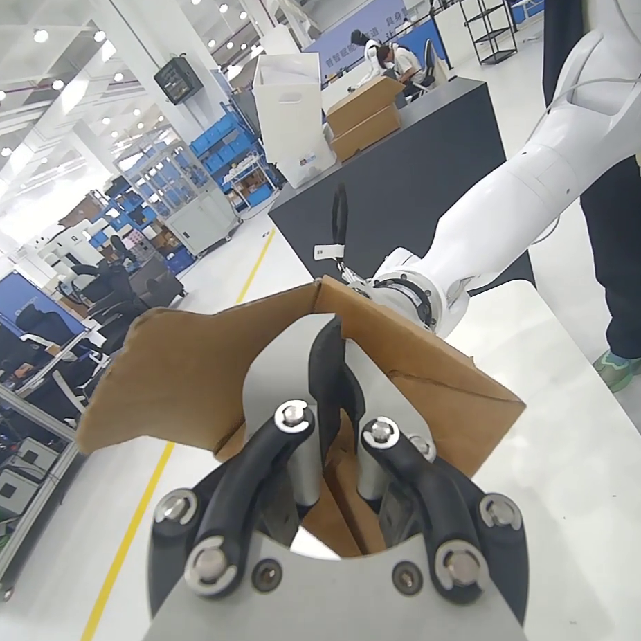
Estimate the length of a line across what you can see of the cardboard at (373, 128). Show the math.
Actual size ≈ 21.9 cm
Edges: (335, 152), (399, 113)
Apparent size = sqrt((399 - 335)^2 + (152 - 113)^2) = 75 px
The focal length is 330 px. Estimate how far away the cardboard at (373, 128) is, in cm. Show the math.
Distance = focal length * actual size / apparent size = 330 * 21.9 / 75 = 96.4 cm
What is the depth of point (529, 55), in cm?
421.6
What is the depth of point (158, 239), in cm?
613.8
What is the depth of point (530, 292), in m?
0.565
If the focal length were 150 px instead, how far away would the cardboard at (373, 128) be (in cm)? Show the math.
Distance = focal length * actual size / apparent size = 150 * 21.9 / 75 = 43.8 cm
